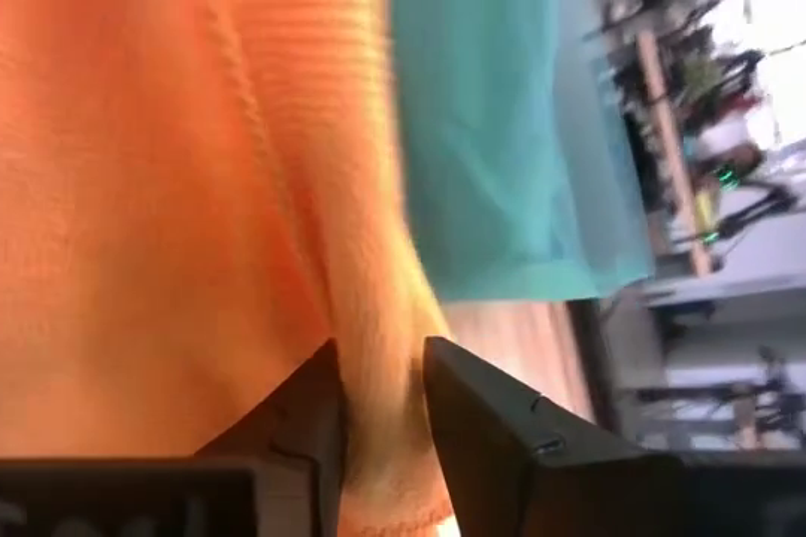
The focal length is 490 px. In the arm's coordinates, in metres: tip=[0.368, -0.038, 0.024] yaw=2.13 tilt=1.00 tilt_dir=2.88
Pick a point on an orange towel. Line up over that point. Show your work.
Orange towel: at (379, 322)
Spot straight below the gripper: (262, 360)
Offset right in the image ≈ -0.014 m (measured in the arm's xy plane; from this camera angle, the point appears right of the landing spot)
Offset up in the image ≈ 0.004 m
Image right, in the arm's axes = (cos(yaw), sin(yaw)) = (cos(2.13), sin(2.13)) = (-0.531, 0.848)
Image up, in the arm's axes = (-sin(yaw), cos(yaw)) = (-0.848, -0.531)
Move = offset right × image right + offset up × image up = -0.014 × (-0.531, 0.848) + 0.004 × (-0.848, -0.531) = (0.004, -0.014) m
Goal = tip + move = (0.368, -0.038) + (0.004, -0.014) = (0.372, -0.052) m
Distance to move = √(0.004² + (-0.014)²) = 0.015 m
Lined up to begin with (within 0.02 m)? 0.015 < 0.02, so yes
